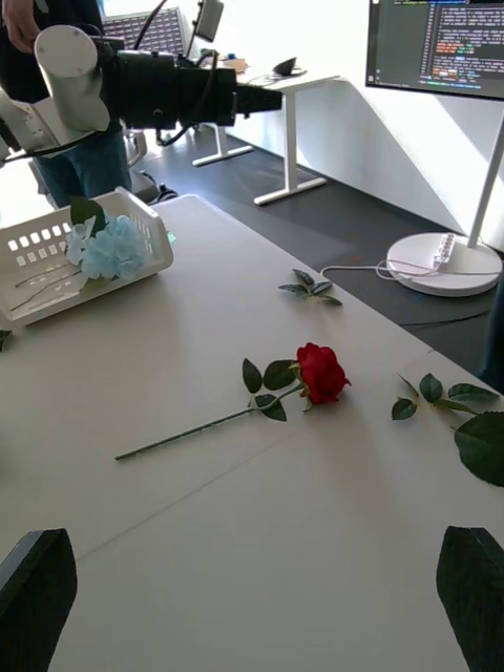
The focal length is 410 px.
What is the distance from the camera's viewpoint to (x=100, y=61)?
1.540 feet

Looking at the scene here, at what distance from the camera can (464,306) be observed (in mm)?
1891

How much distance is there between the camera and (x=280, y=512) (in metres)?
0.484

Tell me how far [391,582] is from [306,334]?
0.396 m

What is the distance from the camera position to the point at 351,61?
7.918 ft

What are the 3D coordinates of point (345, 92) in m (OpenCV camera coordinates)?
(0.618, -1.526, 2.550)

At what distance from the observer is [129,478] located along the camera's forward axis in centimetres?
53.8

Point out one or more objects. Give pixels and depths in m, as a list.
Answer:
- white basket (43, 278): 0.932 m

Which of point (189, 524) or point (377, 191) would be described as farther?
point (377, 191)

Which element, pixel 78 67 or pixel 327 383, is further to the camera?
pixel 327 383

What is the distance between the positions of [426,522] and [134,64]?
626mm

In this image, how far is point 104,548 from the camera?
1.550 feet

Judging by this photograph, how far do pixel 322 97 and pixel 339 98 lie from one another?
0.166 m

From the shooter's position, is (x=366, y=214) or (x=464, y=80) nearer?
(x=464, y=80)

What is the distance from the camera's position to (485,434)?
0.512m

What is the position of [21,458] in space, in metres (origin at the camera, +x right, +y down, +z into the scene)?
(-0.318, 0.171, 0.577)

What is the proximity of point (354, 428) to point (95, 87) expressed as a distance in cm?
53.3

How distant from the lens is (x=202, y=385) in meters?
0.650
